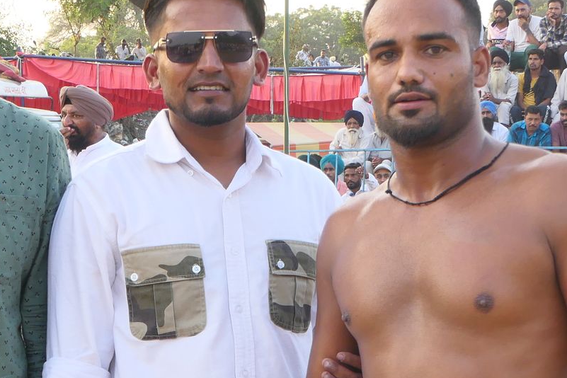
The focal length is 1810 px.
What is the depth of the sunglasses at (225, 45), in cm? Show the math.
Edges: (153, 46), (257, 46)
Real size: about 15.3 cm
Size in pixels = 257 - 153 = 104 px
Distance from the camera = focal length * real size / size in pixels = 1810 * 15.3 / 104 = 266.3 cm
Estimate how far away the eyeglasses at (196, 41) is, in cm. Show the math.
Edges: (154, 46), (257, 46)
Real size: about 15.2 cm
Size in pixels = 257 - 154 = 103 px
Distance from the camera = focal length * real size / size in pixels = 1810 * 15.2 / 103 = 267.1 cm
